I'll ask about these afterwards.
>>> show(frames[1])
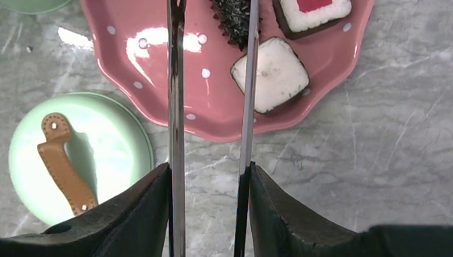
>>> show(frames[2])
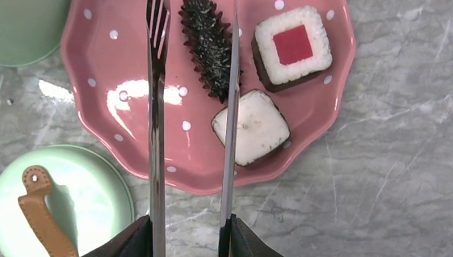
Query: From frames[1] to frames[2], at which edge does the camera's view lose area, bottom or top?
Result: bottom
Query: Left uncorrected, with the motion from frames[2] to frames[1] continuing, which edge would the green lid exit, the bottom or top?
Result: top
